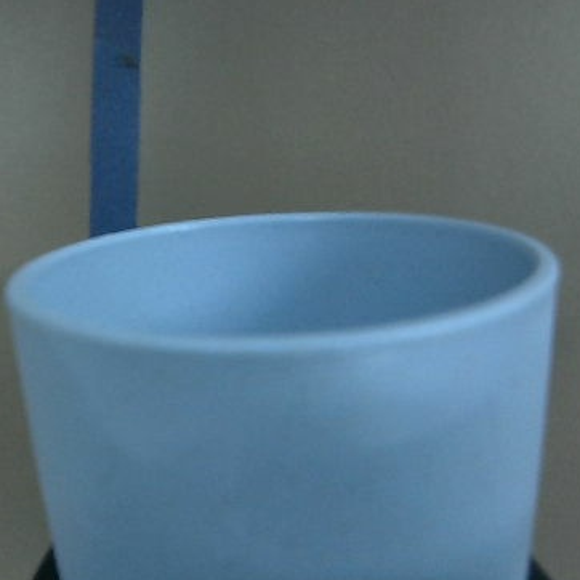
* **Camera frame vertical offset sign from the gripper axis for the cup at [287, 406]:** up
